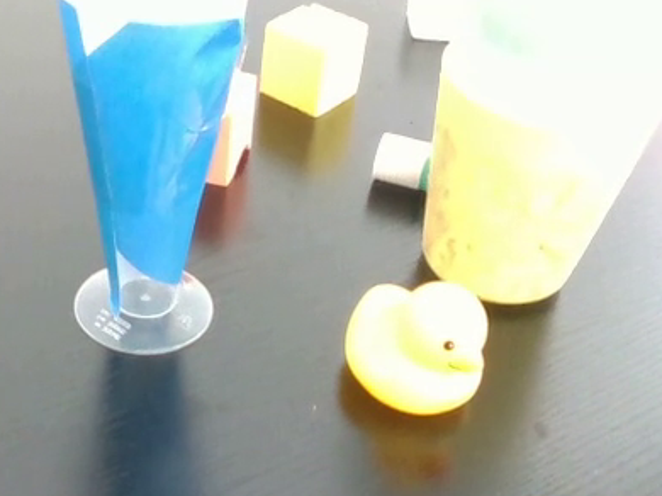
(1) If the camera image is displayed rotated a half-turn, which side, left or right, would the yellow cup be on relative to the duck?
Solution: left
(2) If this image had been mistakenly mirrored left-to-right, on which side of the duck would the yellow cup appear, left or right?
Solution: left
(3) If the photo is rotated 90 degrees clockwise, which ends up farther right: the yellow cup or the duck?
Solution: the yellow cup
